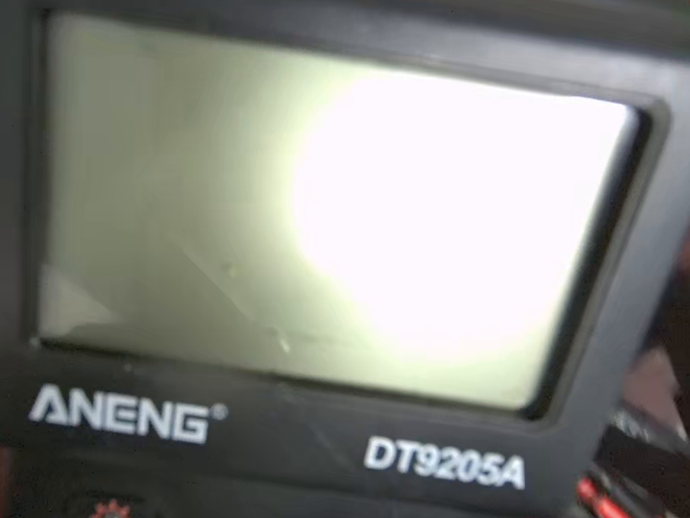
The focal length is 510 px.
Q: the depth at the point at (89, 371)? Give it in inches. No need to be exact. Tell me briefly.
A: Somewhere near 2 inches.
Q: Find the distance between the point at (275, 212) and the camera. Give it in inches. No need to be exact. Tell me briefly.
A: 2 inches.
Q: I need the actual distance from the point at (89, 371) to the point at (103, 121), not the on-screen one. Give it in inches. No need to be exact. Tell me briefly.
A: That's roughly 1 inch.
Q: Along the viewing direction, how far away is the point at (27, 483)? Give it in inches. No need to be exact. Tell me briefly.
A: Estimated at 2 inches.
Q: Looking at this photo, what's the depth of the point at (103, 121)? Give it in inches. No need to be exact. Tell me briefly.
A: 2 inches, roughly.
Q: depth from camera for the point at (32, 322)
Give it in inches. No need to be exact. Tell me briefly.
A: That's 2 inches.
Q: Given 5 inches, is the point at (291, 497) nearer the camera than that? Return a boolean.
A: True
